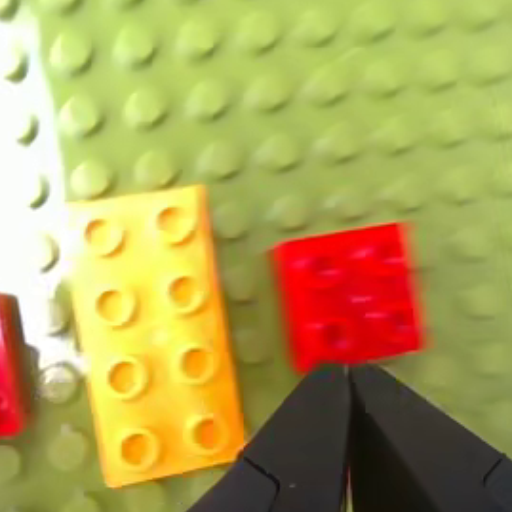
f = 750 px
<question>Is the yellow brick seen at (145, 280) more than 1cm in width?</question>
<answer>Yes</answer>
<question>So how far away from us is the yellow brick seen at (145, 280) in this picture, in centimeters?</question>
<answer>~17.3cm</answer>
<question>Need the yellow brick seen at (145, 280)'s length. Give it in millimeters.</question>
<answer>~64mm</answer>
